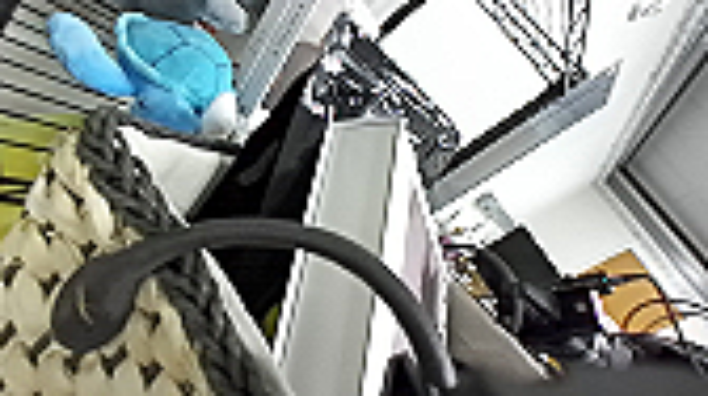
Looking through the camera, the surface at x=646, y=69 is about 161 cm away.
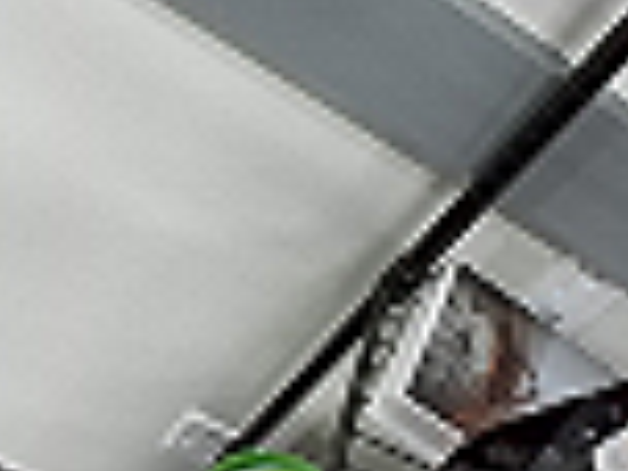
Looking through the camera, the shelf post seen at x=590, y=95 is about 51 cm away.
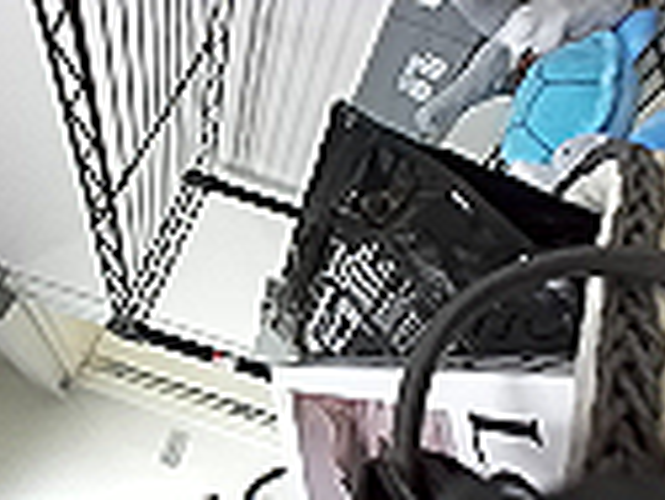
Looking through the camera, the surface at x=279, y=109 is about 74 cm away.
